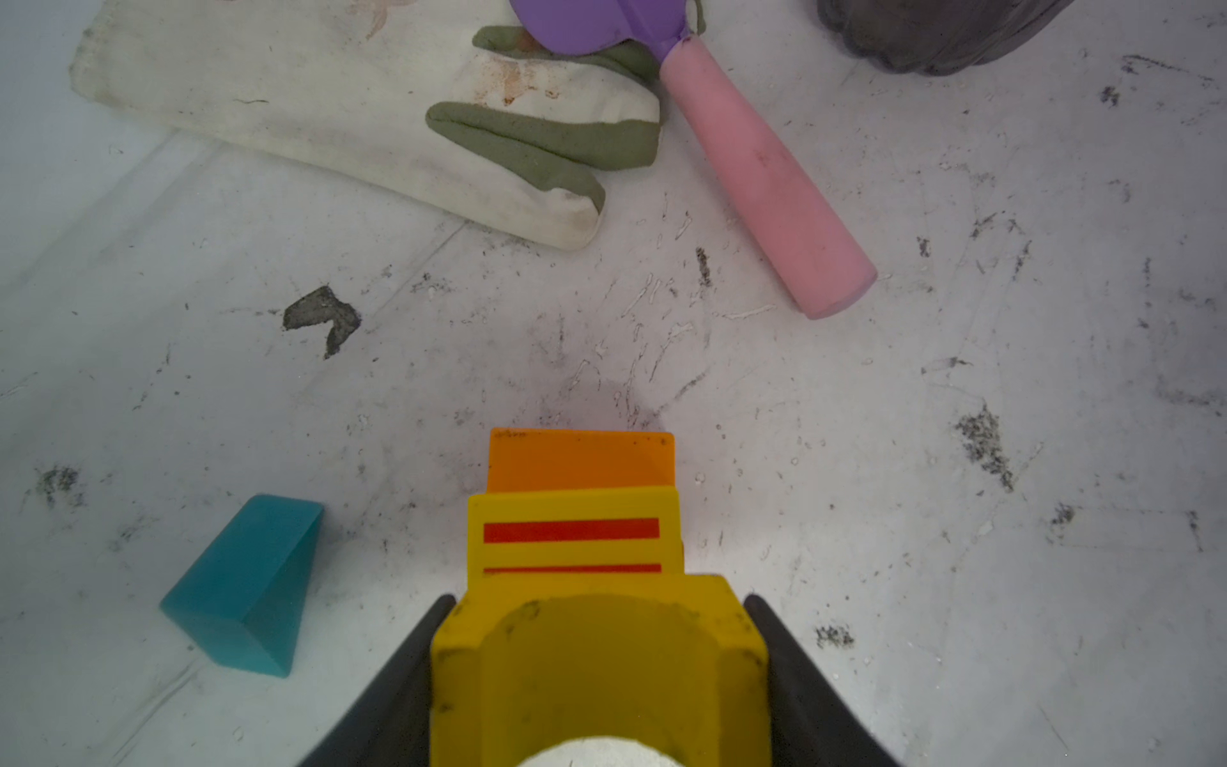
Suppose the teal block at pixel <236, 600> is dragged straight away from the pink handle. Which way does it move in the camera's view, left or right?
left
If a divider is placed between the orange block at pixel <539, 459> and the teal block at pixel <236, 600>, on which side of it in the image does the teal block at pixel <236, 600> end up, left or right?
left
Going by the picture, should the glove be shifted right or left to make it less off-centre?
right
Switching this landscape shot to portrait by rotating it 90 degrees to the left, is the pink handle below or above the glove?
above
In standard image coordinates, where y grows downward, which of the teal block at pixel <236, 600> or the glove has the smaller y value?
the glove
